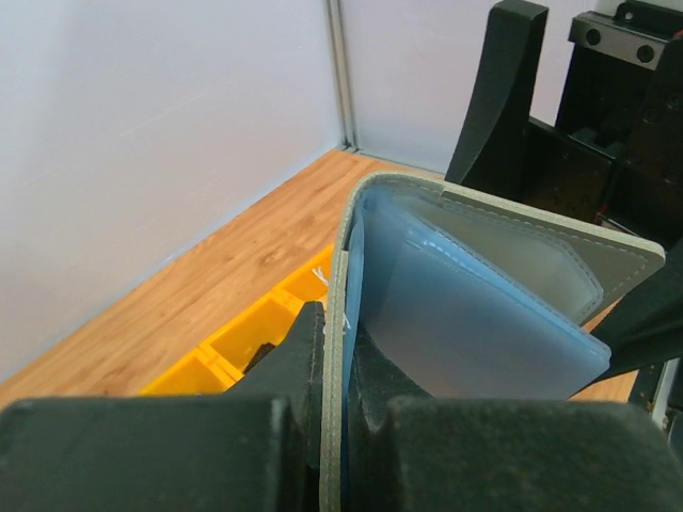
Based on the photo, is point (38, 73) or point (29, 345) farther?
point (29, 345)

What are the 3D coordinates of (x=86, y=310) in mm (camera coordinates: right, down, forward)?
(-407, 88, 730)

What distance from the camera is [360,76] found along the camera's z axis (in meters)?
1.013

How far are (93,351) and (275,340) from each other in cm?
28.3

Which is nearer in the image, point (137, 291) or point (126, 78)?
point (126, 78)

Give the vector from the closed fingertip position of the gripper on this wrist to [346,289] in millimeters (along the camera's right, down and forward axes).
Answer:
(2, -13, -52)

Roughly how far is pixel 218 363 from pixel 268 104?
0.560 metres

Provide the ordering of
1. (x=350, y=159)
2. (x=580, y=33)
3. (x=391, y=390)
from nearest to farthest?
(x=391, y=390) < (x=580, y=33) < (x=350, y=159)

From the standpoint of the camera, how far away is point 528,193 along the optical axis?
0.223 meters

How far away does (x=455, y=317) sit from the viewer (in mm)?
112

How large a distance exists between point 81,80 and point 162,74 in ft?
0.411

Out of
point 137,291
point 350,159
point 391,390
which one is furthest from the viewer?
point 350,159

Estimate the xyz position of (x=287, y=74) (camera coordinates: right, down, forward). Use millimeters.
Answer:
(-108, -362, 919)

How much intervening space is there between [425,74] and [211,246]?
0.535 meters

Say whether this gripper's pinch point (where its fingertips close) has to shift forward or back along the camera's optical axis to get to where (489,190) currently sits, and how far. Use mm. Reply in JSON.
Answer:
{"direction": "forward", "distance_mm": 59}

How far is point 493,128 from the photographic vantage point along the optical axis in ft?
0.608

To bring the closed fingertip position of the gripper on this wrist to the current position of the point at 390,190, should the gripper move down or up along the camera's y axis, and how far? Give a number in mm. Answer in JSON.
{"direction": "up", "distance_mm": 36}

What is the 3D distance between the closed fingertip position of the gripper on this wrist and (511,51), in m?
0.120

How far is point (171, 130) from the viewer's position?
0.755m

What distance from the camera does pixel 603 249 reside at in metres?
0.113

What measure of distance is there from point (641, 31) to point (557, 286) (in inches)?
4.03

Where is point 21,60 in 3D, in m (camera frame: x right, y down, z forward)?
(-0.395, -0.242, 0.564)

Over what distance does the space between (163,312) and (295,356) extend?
68.7 cm

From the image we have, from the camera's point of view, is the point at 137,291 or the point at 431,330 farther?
the point at 137,291

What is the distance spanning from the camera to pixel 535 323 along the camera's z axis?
0.333 ft

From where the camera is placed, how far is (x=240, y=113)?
0.858m

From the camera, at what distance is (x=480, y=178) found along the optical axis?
0.199 metres
